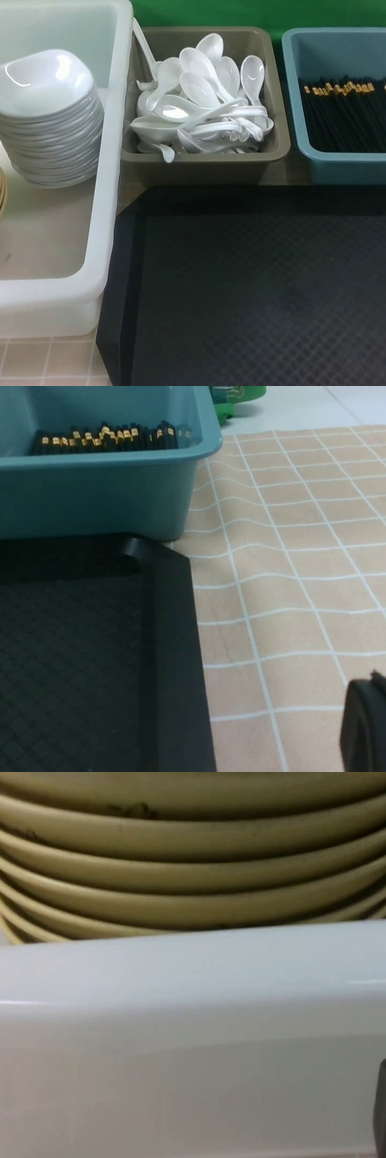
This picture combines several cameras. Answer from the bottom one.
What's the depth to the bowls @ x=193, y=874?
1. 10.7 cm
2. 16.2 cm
2
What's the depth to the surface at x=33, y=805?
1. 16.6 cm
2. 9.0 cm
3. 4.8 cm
1
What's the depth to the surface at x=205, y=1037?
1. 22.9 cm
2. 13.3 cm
2
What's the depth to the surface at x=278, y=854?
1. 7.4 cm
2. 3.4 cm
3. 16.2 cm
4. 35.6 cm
3
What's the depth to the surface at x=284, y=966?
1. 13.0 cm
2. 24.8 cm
1
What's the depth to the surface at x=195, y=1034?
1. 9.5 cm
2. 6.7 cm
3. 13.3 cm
3
